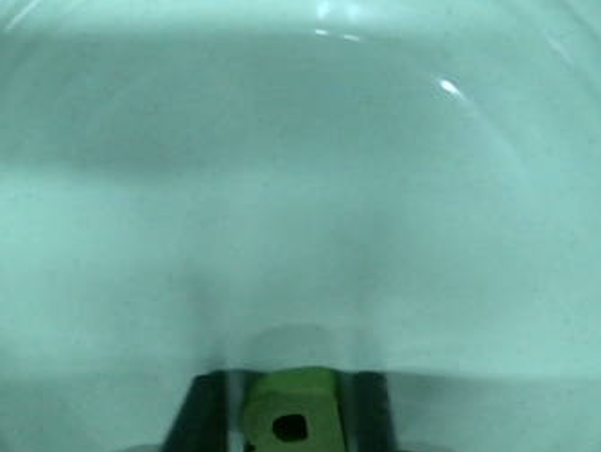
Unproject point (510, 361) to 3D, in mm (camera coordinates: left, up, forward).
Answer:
(-45, -29, 151)

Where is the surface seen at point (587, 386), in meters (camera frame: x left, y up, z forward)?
(-0.061, -0.034, 0.149)

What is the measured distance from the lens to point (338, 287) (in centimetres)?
15.1

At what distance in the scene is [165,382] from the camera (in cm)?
16.0

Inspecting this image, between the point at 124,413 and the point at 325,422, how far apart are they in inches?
1.82

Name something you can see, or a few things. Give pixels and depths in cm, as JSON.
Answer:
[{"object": "mint green plate", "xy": [295, 86], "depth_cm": 14.1}]

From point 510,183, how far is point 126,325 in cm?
8.8

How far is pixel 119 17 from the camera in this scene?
0.455 feet

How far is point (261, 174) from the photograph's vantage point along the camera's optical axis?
0.478ft

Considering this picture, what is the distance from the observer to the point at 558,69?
0.434 feet

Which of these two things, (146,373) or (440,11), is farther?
(146,373)

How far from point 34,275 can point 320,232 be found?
0.208ft

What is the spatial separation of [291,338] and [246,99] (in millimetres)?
53

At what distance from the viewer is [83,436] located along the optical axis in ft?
0.538

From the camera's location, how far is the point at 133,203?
15.0cm

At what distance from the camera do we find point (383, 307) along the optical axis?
15.1 centimetres
